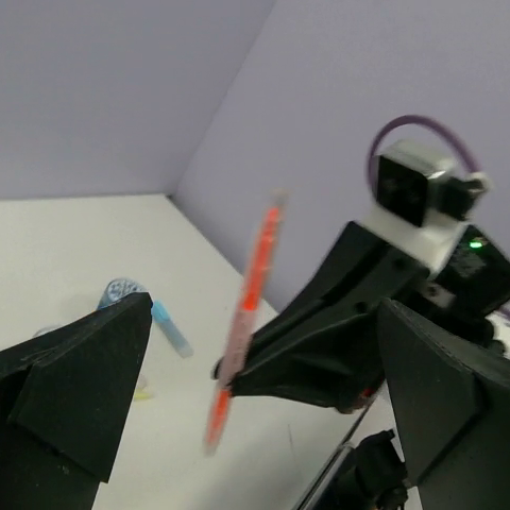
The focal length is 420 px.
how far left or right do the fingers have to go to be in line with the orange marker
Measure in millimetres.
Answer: 2 millimeters left
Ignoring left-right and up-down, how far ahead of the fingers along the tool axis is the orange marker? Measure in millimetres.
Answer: 21 millimeters
